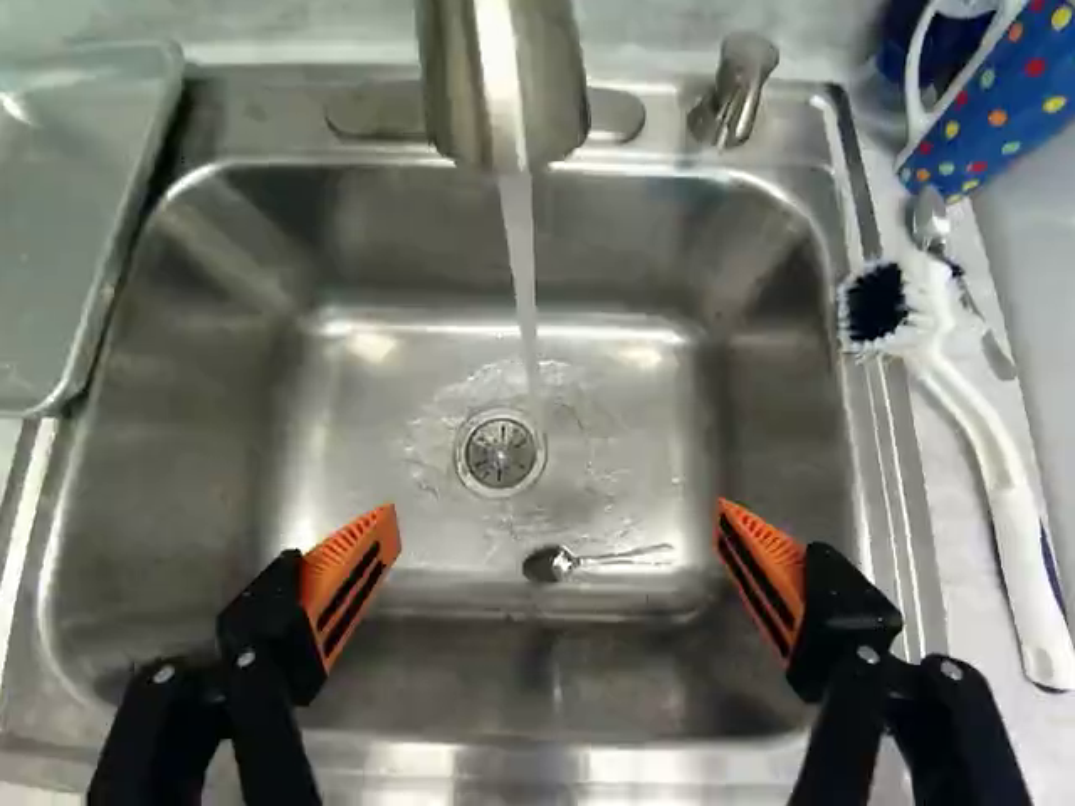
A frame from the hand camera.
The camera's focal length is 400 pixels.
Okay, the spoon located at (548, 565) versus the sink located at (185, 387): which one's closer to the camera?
The sink.
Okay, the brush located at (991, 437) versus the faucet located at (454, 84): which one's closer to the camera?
The faucet.
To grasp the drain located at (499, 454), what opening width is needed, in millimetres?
Roughly 99 millimetres.
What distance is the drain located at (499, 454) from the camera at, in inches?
Roughly 19 inches.
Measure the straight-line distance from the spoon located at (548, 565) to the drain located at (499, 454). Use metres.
Roughly 0.14 metres.
